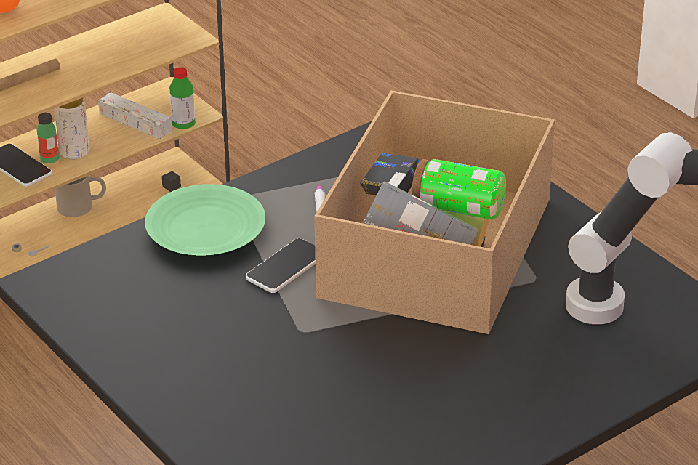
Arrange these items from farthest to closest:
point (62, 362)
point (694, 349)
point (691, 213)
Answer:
point (691, 213) > point (62, 362) > point (694, 349)

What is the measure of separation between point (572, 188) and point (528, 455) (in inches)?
67.67

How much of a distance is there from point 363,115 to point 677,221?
85.0cm

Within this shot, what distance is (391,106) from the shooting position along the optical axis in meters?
3.47

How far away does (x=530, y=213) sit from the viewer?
3338mm

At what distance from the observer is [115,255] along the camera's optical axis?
132.68 inches

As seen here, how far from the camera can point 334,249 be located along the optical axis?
319.5 centimetres

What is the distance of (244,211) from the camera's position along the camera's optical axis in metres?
3.45

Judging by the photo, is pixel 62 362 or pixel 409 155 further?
pixel 62 362

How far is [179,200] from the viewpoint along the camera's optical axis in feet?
11.40

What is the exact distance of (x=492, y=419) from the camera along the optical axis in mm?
3025

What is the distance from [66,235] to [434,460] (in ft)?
5.65

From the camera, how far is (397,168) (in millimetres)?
3296

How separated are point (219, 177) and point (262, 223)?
1.26 metres

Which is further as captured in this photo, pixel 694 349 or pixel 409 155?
pixel 409 155

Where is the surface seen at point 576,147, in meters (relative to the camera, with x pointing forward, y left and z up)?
(4.740, -0.554, 0.208)

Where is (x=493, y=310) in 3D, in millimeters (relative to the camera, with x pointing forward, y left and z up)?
(3187, -236, -128)
